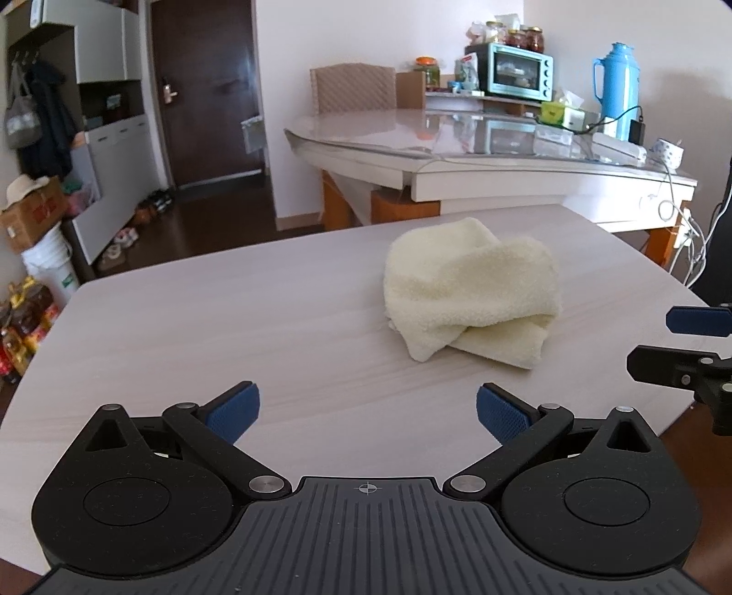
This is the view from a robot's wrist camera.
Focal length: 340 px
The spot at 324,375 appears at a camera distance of 24.1 centimeters.
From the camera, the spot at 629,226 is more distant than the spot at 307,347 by 35.1 centimeters.
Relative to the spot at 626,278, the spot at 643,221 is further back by 29.1 centimeters.
